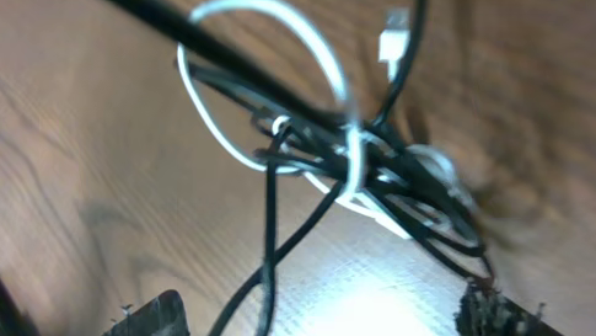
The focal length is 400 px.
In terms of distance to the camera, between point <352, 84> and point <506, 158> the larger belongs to point <352, 84>.
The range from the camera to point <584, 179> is 199mm.
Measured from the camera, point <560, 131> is 207mm away.
